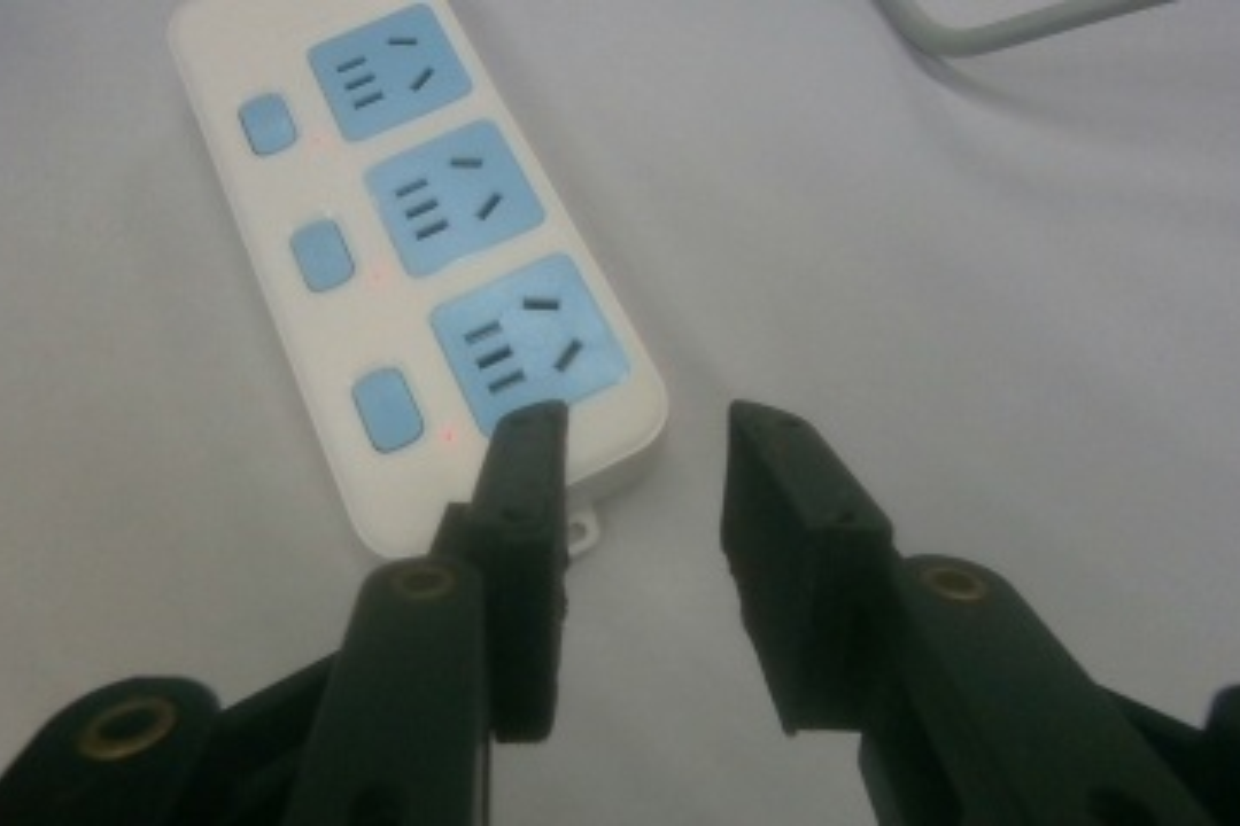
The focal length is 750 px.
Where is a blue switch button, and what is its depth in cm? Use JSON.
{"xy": [380, 390], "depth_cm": 15.9}
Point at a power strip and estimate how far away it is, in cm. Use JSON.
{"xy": [442, 301], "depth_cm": 16.5}
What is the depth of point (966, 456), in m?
0.180
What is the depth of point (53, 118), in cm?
22.4
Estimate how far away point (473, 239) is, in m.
0.170
